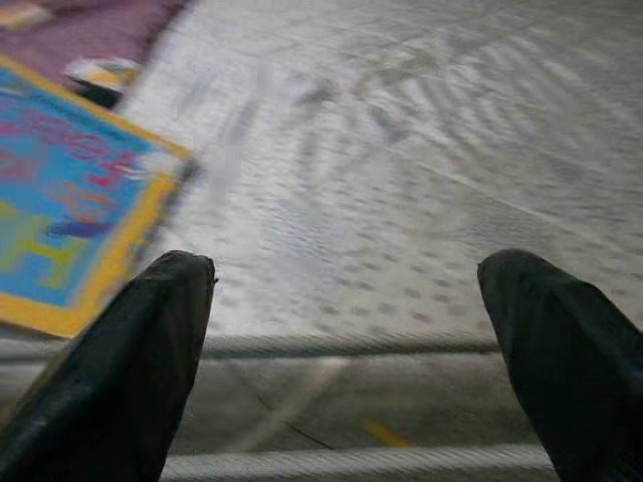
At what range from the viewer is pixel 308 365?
0.722 ft

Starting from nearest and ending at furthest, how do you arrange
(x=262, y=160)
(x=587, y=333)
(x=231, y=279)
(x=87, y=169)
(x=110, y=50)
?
(x=587, y=333) < (x=231, y=279) < (x=87, y=169) < (x=262, y=160) < (x=110, y=50)

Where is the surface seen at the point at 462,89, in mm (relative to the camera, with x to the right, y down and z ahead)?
(167, -177, 488)

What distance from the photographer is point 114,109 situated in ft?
1.421

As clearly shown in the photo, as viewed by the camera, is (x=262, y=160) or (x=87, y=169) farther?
(x=262, y=160)

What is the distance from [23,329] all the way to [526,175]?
380mm

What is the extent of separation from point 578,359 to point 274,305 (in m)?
0.193

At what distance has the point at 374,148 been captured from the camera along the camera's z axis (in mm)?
383

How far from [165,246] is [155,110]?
22.5 cm

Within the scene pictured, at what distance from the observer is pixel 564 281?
0.248ft

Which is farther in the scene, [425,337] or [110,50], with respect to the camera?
[110,50]

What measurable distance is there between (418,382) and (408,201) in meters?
0.148

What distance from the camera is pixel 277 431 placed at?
0.226 metres

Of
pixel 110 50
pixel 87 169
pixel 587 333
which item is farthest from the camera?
pixel 110 50

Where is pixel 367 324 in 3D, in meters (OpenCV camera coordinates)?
(0.026, 0.050, 0.234)

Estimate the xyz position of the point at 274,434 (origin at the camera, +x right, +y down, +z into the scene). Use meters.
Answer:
(-0.027, 0.109, 0.227)

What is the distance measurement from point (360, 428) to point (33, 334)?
7.47 inches

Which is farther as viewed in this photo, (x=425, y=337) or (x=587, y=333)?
(x=425, y=337)

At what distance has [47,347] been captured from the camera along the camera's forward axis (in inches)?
8.83

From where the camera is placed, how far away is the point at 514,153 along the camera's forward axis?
1.240 feet

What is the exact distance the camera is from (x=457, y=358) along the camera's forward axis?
22.1cm

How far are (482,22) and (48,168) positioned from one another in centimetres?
71.1

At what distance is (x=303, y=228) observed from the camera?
0.973 ft
